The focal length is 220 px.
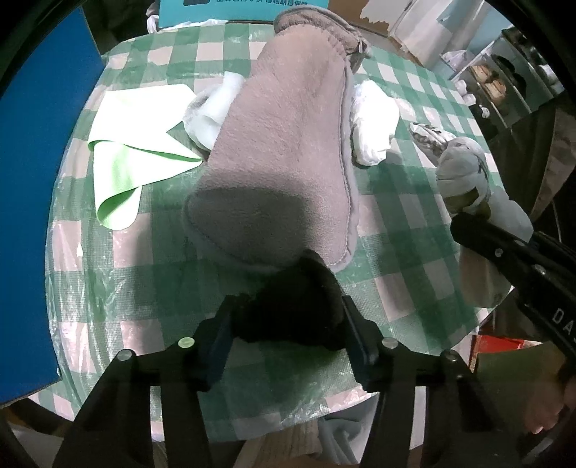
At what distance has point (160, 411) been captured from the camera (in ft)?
0.299

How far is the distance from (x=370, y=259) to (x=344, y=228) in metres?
0.041

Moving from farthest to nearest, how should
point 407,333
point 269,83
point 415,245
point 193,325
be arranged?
point 415,245
point 407,333
point 193,325
point 269,83

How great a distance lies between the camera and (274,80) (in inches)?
3.70

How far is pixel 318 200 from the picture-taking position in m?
0.129

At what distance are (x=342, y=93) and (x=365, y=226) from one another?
0.107m

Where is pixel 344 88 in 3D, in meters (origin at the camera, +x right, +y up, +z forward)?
(0.044, 0.118, 0.134)

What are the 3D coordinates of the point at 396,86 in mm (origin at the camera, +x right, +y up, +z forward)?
(155, 220, 224)

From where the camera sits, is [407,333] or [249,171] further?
[407,333]

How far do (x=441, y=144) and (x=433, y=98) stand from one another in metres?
0.248

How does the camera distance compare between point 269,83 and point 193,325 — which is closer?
point 269,83

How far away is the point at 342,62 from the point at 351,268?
0.160 metres

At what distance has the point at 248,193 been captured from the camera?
10.4 cm

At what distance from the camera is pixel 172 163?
13.7 cm

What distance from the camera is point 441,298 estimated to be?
6.29 inches

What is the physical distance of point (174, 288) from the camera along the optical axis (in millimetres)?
122

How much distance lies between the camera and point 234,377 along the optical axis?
112mm

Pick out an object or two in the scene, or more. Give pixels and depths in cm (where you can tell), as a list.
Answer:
- light green cloth (133, 144): 11.3 cm
- crumpled white bag (374, 122): 15.9 cm
- grey-pink fleece cloth (284, 137): 10.4 cm
- blue board (32, 180)
